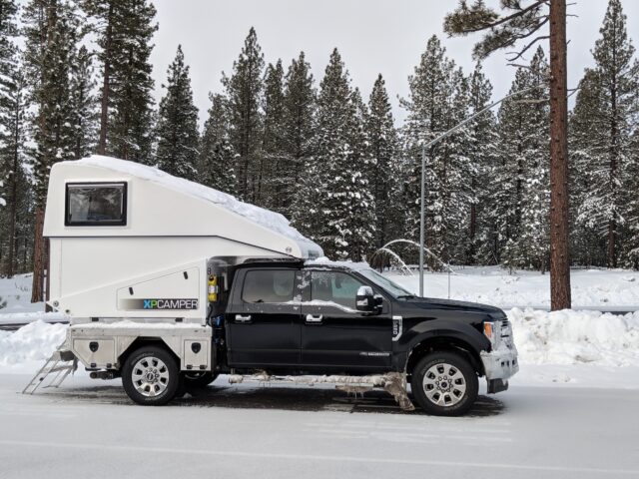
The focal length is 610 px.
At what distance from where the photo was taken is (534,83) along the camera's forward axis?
49.1m

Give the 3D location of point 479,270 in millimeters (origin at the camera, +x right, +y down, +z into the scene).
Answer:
(12822, 2516, 48906)

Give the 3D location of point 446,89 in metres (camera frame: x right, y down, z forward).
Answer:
(9.66, -11.41, 46.41)

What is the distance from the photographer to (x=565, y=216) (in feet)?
48.5

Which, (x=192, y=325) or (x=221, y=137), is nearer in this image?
(x=192, y=325)

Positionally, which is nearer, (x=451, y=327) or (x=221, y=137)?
(x=451, y=327)

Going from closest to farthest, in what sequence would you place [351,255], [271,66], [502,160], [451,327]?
[451,327] < [351,255] < [271,66] < [502,160]

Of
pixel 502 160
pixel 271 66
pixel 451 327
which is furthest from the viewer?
pixel 502 160

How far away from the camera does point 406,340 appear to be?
313 inches

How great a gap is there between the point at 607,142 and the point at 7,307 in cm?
4087

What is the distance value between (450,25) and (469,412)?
11668 mm

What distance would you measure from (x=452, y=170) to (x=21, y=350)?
127ft

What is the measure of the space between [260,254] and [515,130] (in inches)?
1879

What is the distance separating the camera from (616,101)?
44.2m

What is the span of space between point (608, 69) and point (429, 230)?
55.4 feet

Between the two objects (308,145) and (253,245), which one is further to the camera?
(308,145)

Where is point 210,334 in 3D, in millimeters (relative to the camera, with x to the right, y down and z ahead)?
(-1516, 1322, 8477)

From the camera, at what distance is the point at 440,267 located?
4459 cm

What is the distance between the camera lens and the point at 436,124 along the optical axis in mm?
45938

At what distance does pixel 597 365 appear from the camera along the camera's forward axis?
11469 millimetres

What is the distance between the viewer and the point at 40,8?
37906 millimetres

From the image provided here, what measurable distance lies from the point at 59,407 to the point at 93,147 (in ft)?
151

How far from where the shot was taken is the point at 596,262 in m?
64.4
